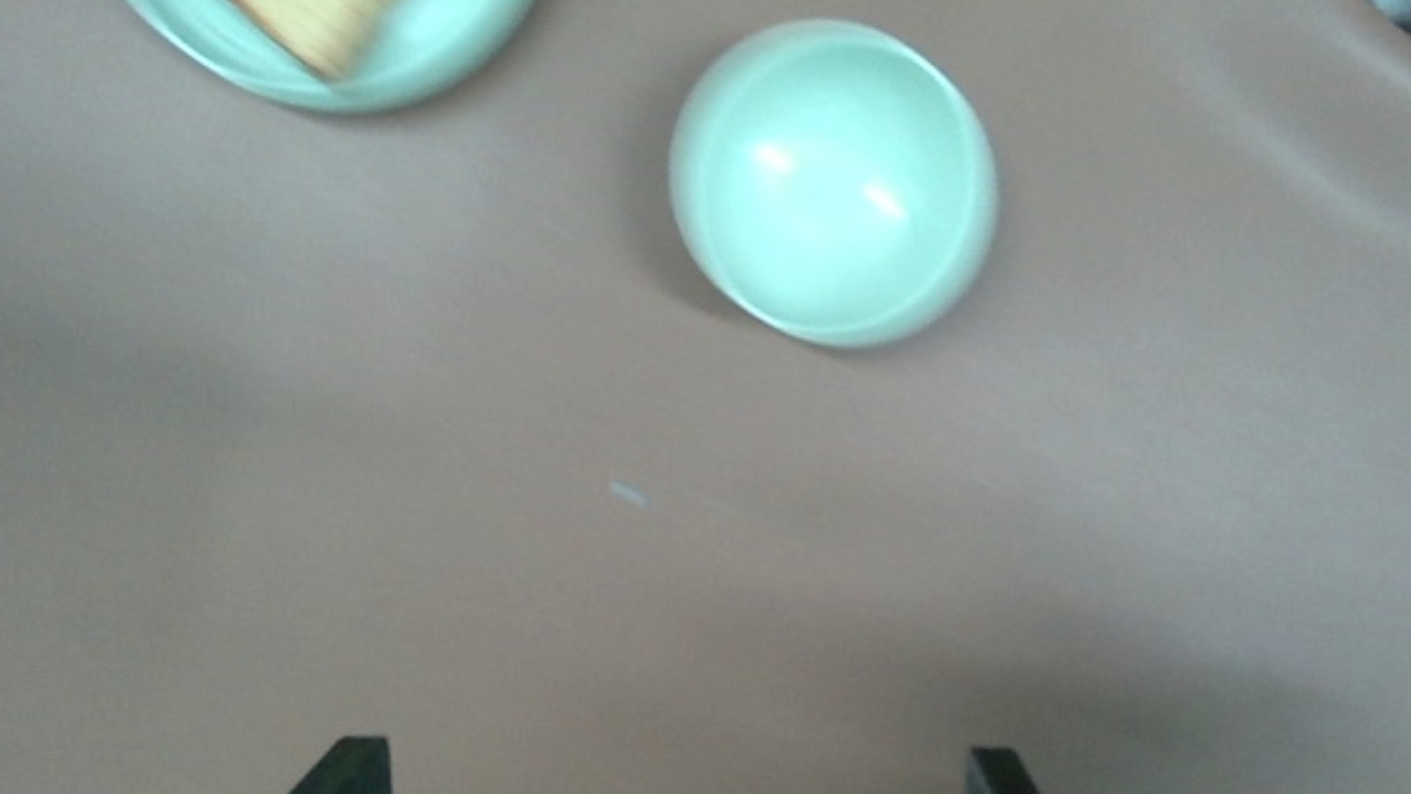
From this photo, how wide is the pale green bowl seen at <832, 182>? 16.1 cm
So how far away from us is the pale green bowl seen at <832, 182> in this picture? 47.4 cm
